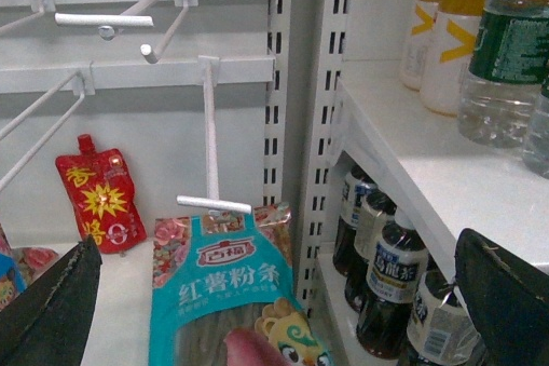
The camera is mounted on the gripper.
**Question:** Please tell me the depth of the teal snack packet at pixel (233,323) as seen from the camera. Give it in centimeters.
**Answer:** Approx. 46.1 cm

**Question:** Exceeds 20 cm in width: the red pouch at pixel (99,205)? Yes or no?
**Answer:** No

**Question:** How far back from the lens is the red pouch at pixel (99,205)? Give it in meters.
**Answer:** Approx. 0.598 m

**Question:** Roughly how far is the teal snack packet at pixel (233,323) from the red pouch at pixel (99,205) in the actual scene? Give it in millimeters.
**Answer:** Approx. 256 mm

